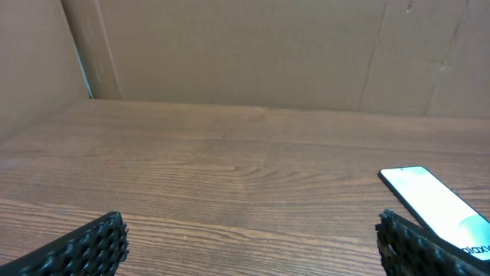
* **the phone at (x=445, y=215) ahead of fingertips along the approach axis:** 162 millimetres
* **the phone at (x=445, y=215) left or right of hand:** right
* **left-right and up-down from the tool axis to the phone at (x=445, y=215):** right by 247 millimetres / down by 146 millimetres
